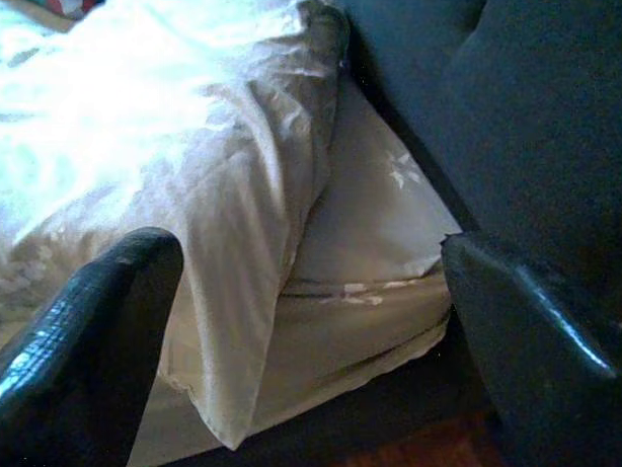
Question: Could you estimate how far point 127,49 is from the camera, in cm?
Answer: 48.3 cm, roughly.

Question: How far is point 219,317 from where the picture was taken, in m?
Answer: Close to 0.279 m.

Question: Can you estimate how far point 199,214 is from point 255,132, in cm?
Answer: Somewhere around 10.2 cm.

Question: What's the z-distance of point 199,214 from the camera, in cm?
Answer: 29.2 cm from the camera.

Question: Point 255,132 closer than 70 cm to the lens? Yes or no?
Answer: Yes

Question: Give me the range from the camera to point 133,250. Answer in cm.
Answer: Depth: 8.2 cm.

